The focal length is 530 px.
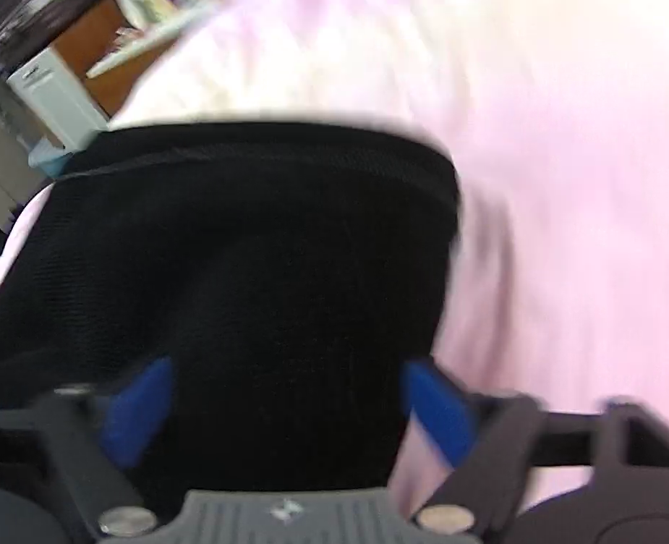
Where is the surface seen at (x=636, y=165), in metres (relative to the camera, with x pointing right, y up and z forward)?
(0.179, 0.059, 0.277)

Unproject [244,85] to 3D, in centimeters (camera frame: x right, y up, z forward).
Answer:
(-10.2, 21.3, 58.6)

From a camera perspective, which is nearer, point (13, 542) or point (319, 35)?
point (13, 542)

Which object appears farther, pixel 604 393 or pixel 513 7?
pixel 513 7

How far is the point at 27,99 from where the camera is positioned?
5.862 ft

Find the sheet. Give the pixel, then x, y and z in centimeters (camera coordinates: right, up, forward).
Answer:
(656, 183), at (18.3, 4.6, 26.4)

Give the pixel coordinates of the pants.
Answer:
(237,256)

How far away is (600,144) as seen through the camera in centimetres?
29.6

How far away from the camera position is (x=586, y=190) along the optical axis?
0.285 meters

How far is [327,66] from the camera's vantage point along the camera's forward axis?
0.519 meters

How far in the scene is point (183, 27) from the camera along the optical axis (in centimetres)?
128.2

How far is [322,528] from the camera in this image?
57mm

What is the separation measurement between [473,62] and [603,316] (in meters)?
0.250

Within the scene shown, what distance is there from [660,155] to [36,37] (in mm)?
1905

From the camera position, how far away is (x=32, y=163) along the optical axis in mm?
2431

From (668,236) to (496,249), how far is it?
9.9 centimetres

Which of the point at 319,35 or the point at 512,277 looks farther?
the point at 319,35

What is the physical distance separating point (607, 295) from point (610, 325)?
17 millimetres

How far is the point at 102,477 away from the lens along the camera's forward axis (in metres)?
0.065
